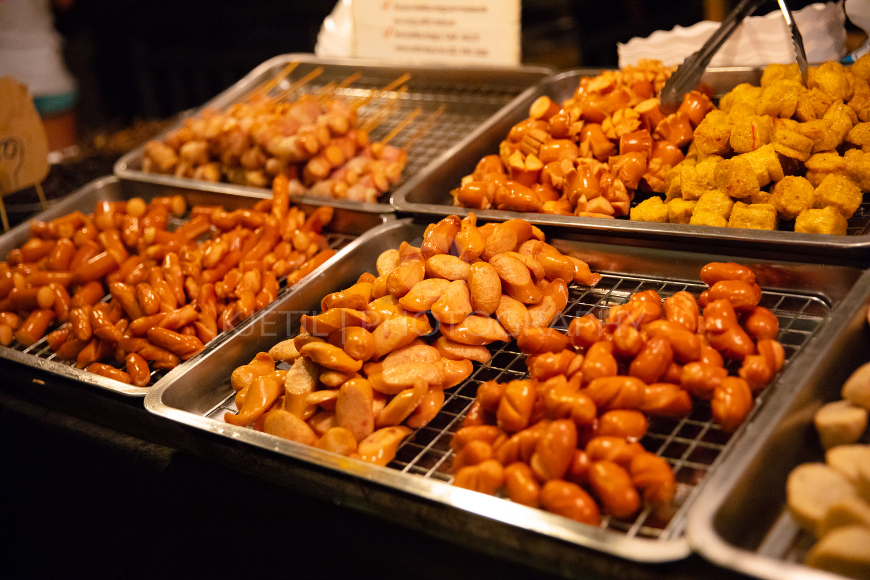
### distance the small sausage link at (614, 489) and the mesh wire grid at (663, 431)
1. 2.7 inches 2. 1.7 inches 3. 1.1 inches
1. 2.7 inches

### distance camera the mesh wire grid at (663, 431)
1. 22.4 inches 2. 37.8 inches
1. 22.4 inches

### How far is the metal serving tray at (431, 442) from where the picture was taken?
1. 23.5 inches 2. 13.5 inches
1. 23.5 inches

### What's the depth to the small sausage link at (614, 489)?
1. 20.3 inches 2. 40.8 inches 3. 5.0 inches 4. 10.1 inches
1. 20.3 inches

